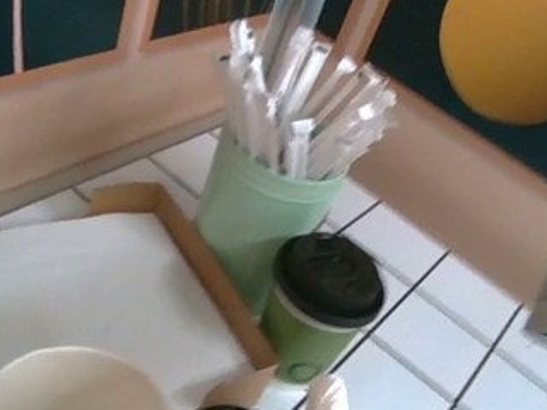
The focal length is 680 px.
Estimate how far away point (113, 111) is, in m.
0.69
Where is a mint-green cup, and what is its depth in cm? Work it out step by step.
Position in the image: (329, 294)
Opposite edges: (271, 343), (360, 248)
Apparent size = √((360 - 271)² + (343 - 248)²) = 130 px
Actual size ≈ 10.0 cm
Depth = focal length · actual size / apparent size = 680 · 10.0 / 130 = 52.3 cm
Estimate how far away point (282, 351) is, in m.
0.52
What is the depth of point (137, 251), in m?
0.57
